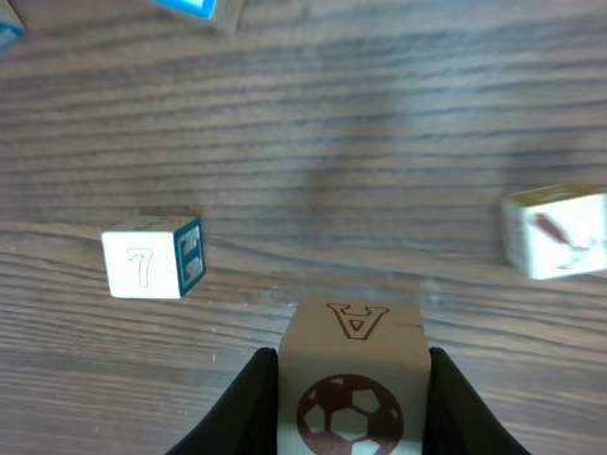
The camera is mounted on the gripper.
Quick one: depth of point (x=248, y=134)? 186 millimeters
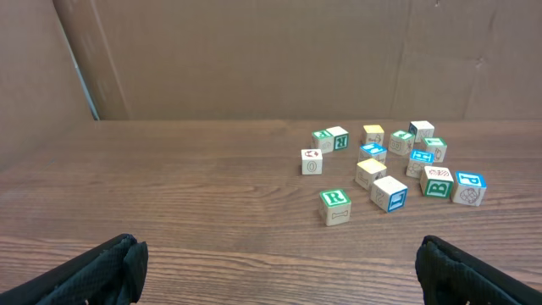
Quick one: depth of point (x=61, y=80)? 622 millimeters
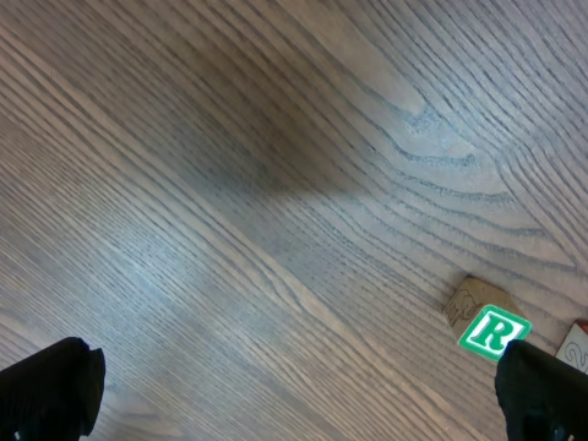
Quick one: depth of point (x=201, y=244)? 242 millimeters
